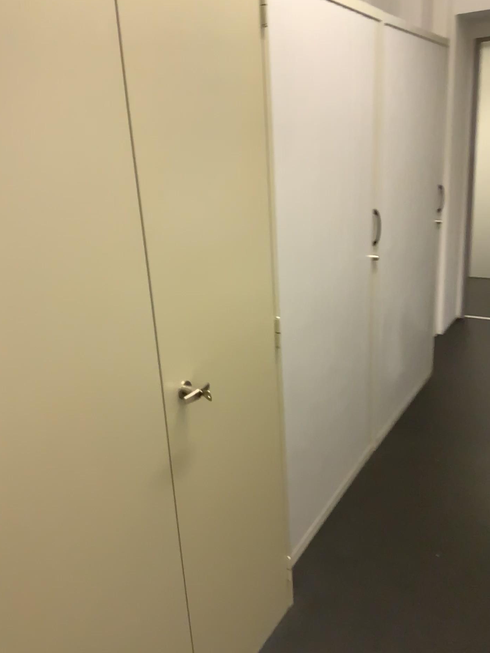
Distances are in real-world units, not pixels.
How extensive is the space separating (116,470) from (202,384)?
0.27 m

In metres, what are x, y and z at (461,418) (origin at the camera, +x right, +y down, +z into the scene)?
(1.15, 0.49, 2.95)

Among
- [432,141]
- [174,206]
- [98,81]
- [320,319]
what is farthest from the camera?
[432,141]

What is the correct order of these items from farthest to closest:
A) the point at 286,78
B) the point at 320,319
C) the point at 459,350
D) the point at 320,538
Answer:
1. the point at 459,350
2. the point at 320,538
3. the point at 320,319
4. the point at 286,78

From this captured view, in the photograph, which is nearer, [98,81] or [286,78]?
[98,81]

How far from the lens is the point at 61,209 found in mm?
885

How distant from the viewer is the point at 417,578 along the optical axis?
6.30 ft

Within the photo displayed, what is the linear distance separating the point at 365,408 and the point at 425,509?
1.65 ft

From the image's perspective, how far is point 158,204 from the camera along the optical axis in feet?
3.53

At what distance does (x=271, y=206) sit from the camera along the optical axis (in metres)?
1.43

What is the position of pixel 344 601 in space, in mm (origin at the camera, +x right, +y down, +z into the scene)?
(325, 900, 1841)

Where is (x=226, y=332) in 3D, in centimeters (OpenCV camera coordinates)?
(-4, 1, 133)

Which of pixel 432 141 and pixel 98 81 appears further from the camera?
pixel 432 141

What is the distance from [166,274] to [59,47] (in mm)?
444

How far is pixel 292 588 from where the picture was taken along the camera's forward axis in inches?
74.6

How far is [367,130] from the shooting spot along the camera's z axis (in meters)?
2.12

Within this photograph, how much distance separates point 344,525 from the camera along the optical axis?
7.18 feet

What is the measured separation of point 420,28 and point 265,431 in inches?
83.5

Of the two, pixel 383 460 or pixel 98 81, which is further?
pixel 383 460

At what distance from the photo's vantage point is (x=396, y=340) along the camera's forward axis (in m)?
2.81

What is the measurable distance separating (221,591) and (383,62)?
195 centimetres

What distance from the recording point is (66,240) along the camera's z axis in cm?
90

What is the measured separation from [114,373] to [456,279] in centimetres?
384
